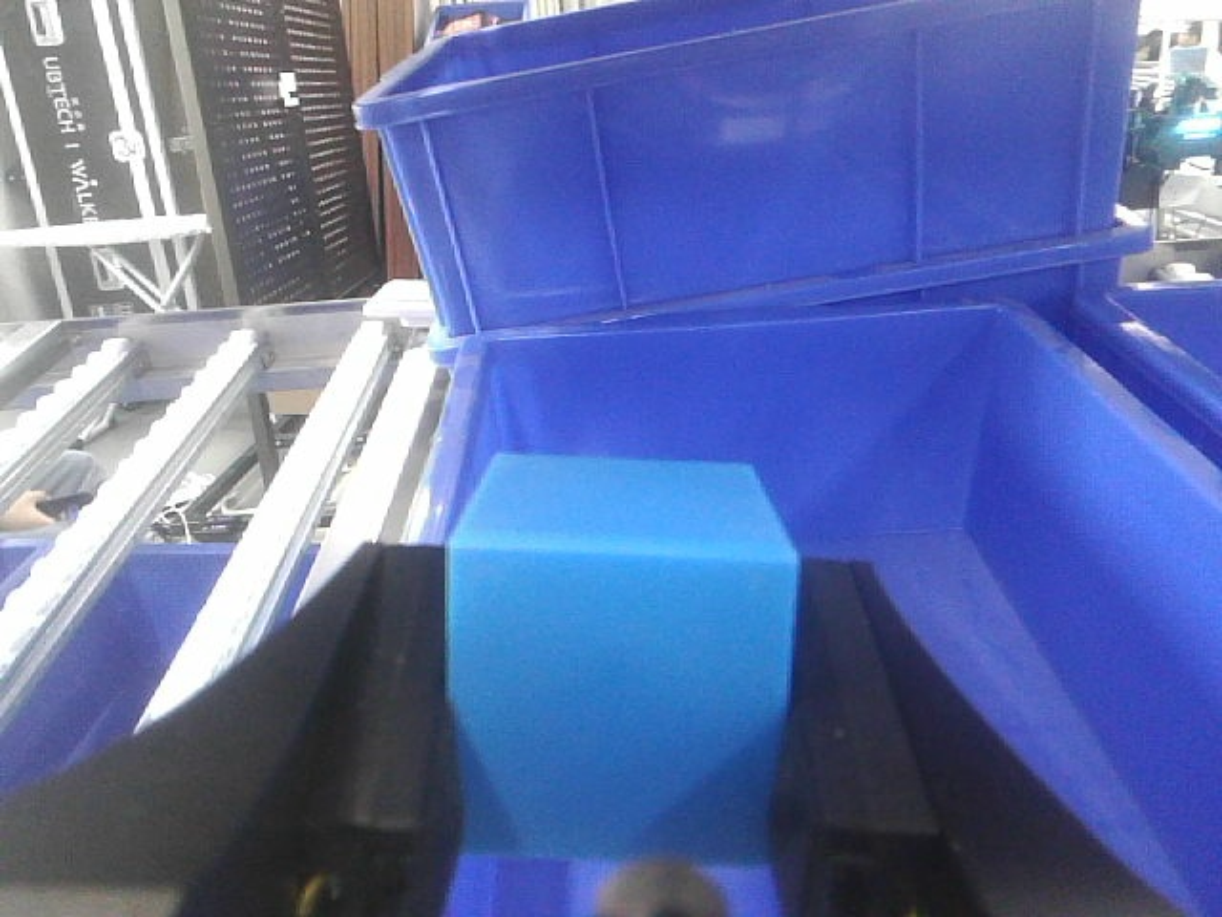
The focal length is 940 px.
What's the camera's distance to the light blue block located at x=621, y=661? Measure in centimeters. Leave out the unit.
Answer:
9.9
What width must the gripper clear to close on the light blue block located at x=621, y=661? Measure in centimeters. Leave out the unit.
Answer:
3.6
